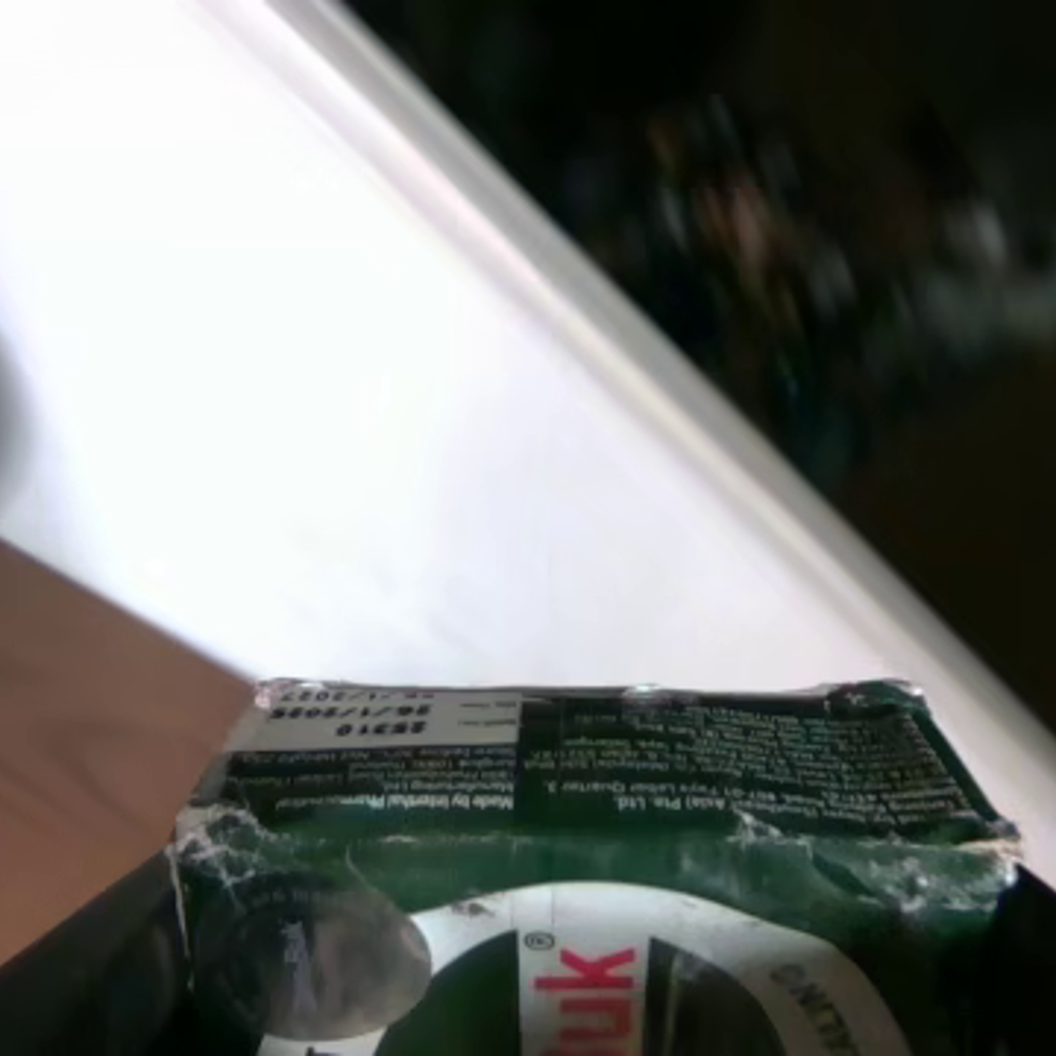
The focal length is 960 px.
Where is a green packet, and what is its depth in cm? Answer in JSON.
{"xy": [640, 869], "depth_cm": 6.7}
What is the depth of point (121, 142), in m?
0.423
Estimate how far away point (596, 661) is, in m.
0.658
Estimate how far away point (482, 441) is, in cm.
53.4
